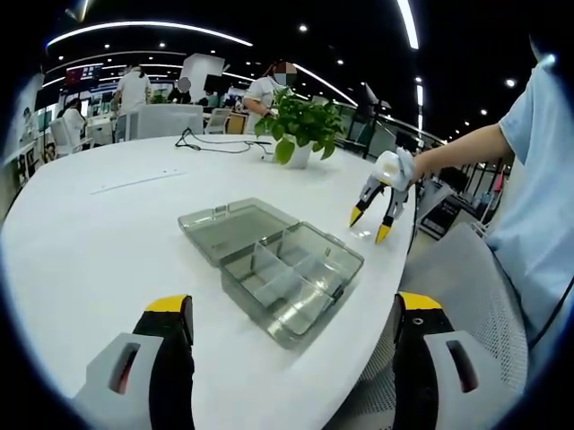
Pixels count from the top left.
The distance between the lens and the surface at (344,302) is 231 mm.
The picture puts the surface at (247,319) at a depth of 179 mm.
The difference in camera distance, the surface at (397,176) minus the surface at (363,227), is -147 mm.
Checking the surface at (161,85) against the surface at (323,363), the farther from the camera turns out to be the surface at (161,85).
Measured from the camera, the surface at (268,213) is 335 mm away.
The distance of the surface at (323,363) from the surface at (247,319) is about 95 mm.
